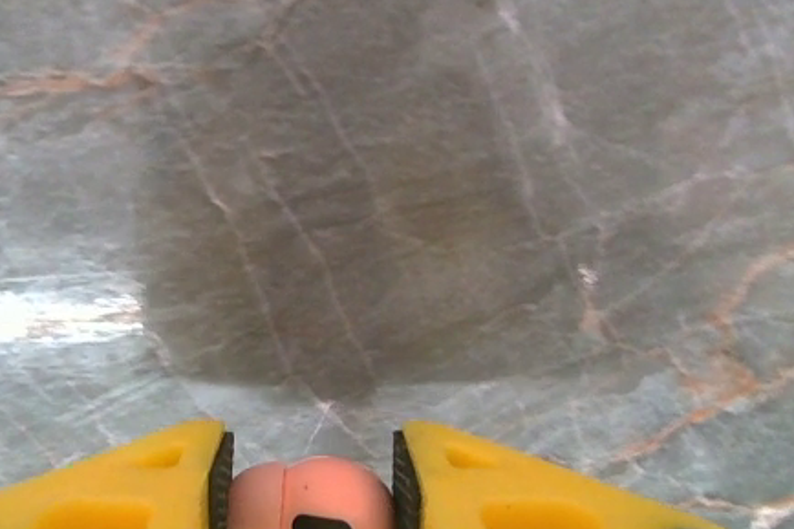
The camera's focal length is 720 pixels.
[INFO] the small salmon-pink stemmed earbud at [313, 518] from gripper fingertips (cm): 0.9
